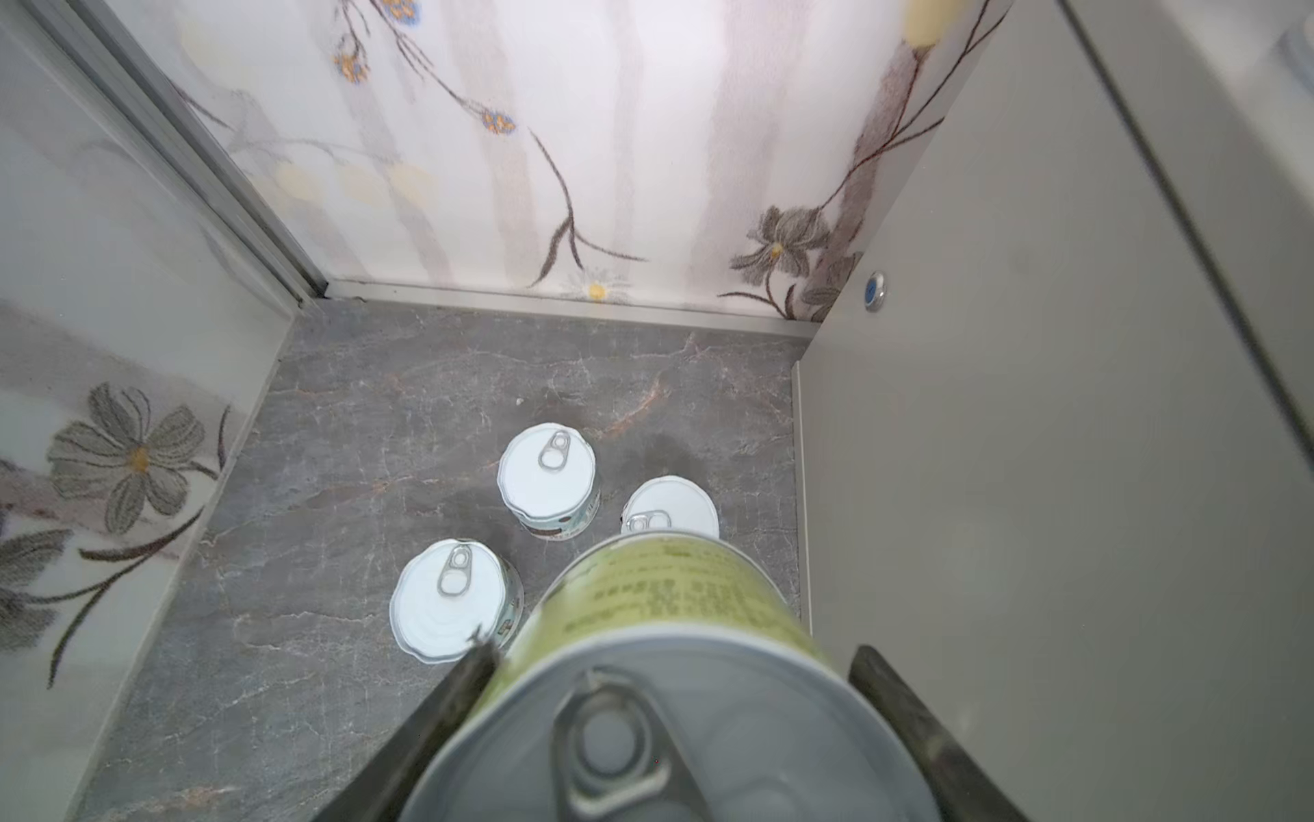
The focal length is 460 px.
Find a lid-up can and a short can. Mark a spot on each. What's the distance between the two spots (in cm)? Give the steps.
Lid-up can: pixel (668, 503), depth ≈ 35.4 cm
Short can: pixel (549, 466), depth ≈ 35.8 cm
Offset across the image ≈ 9.6 cm
Depth offset = 35.8 − 35.4 = 0.4 cm
Total distance = √(offset across the image² + depth offset²) = √(9.6² + 0.4²) = 9.6 cm
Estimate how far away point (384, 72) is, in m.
0.334
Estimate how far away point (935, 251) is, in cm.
25.2
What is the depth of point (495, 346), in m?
0.469
